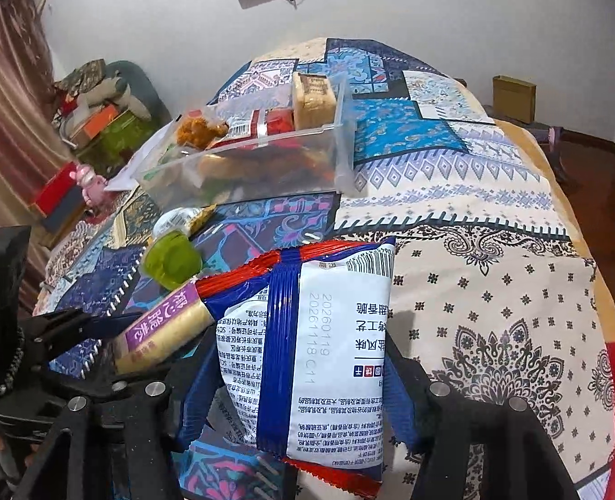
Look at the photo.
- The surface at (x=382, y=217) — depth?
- ~22.3cm.
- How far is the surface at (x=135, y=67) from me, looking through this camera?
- ~124.4cm.
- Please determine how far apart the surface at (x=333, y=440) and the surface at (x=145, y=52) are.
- ~197.4cm.
